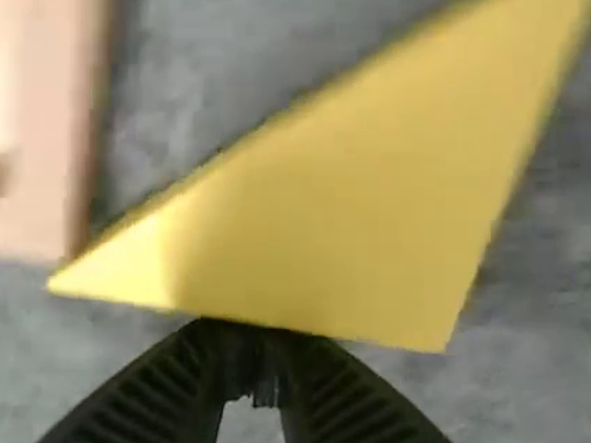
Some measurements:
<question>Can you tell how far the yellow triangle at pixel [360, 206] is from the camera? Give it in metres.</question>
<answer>Estimated at 0.100 metres.</answer>
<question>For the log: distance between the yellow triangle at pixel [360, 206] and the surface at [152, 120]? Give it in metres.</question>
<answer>Close to 0.036 metres.</answer>
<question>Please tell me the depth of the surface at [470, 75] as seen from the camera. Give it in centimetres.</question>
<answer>Somewhere near 9.0 centimetres.</answer>
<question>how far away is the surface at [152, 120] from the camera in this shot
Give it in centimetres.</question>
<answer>It's roughly 10.2 centimetres from the lens.</answer>
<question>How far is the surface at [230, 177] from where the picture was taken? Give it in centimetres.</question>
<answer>9.8 centimetres, roughly.</answer>
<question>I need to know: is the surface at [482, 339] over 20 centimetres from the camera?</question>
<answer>Nope</answer>
